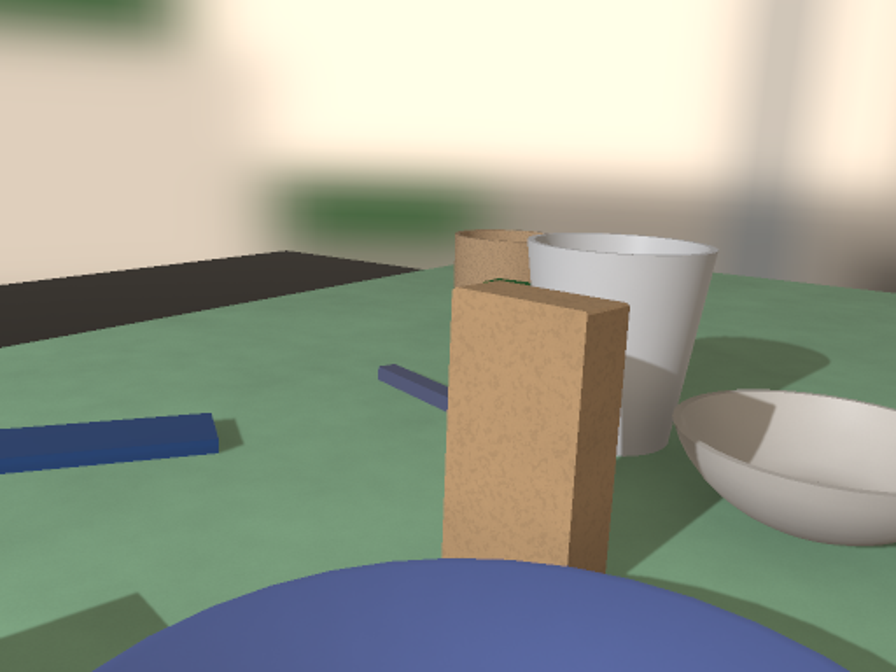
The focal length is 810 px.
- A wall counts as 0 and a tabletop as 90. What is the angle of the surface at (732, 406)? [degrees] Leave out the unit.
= 25
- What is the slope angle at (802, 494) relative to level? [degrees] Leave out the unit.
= 66
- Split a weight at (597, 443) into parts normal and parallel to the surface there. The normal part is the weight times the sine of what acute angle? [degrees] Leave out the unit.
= 0
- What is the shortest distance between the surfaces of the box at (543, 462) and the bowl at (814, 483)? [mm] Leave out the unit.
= 51
